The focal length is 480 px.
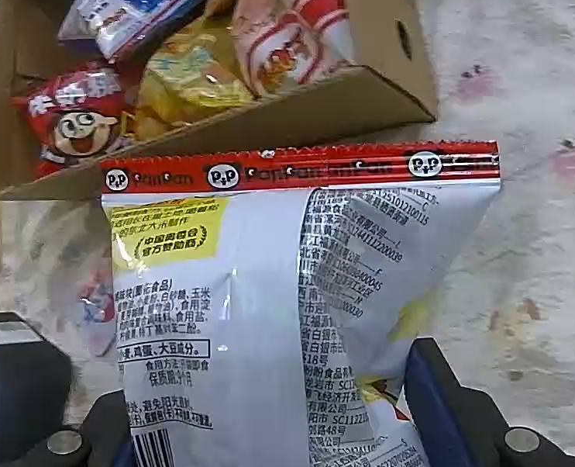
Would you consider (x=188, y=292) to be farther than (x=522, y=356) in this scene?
No

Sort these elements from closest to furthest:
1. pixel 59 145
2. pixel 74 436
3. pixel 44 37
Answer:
pixel 74 436
pixel 59 145
pixel 44 37

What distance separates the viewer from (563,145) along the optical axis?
169 millimetres

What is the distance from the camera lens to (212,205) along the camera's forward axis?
95mm

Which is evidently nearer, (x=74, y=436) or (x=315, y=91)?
(x=74, y=436)

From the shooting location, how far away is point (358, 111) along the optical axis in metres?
0.194

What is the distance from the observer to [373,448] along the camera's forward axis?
0.273ft

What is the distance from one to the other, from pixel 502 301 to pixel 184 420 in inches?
5.27

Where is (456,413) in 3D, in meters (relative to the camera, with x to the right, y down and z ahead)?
(0.032, 0.034, 0.082)

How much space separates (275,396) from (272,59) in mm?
178

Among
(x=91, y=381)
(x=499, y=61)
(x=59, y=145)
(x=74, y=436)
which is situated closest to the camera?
(x=74, y=436)

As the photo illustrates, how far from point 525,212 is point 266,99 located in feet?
0.358

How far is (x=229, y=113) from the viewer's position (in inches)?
7.05

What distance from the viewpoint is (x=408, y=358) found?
10.1 cm

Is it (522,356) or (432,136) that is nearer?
(522,356)

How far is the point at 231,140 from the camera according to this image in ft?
0.697

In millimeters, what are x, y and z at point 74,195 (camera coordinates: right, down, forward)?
(-148, -26, 309)

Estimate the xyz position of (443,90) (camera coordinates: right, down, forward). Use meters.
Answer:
(0.077, -0.071, 0.221)

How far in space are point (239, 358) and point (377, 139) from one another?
6.67 inches

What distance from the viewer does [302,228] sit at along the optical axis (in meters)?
0.089

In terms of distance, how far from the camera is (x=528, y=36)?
19.5 centimetres

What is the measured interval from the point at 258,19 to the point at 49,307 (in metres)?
0.273

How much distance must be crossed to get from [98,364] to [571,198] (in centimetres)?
29.3
